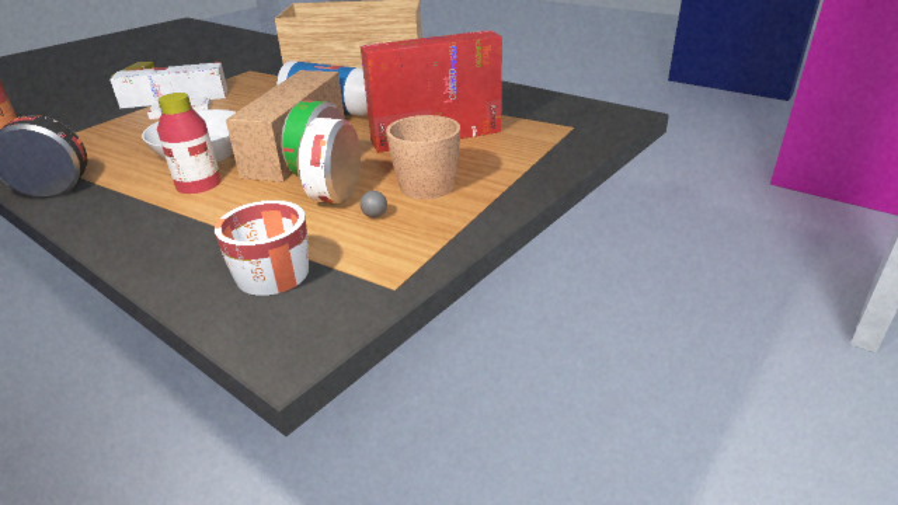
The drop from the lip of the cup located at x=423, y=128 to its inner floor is 6 cm.
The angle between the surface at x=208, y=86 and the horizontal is 90°.
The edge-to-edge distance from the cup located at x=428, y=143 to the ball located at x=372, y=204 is 3 cm.
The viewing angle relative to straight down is 57°.
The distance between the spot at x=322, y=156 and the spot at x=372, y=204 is 7 cm.
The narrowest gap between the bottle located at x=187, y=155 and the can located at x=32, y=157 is 9 cm.
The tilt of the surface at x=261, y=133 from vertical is 0°.
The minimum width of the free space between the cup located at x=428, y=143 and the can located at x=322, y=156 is 3 cm.
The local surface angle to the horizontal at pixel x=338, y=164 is 90°.
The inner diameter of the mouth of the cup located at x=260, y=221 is 6 cm.
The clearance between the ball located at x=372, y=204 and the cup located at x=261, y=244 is 8 cm.
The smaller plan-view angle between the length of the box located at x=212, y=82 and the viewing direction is 79°.
